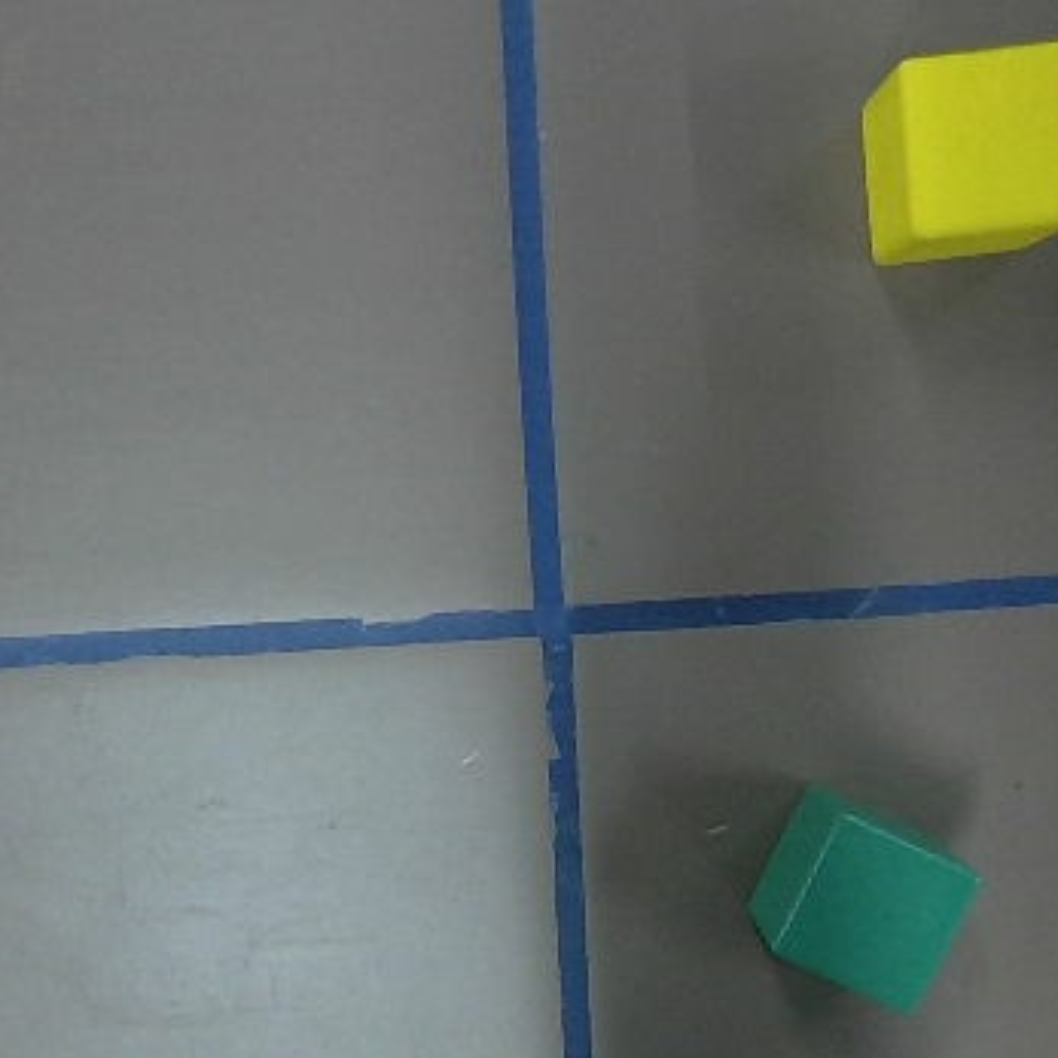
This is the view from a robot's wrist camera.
The distance from the camera to the yellow cube at pixel (971, 129) is 402 mm.
To grasp the green cube at pixel (861, 904), the gripper must open about 61 mm.
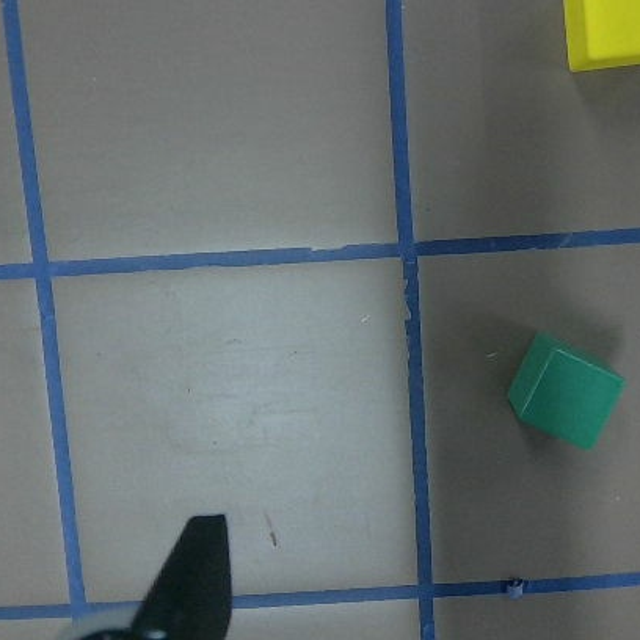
The distance from the camera to the yellow cube at pixel (620, 8) is 414 mm.
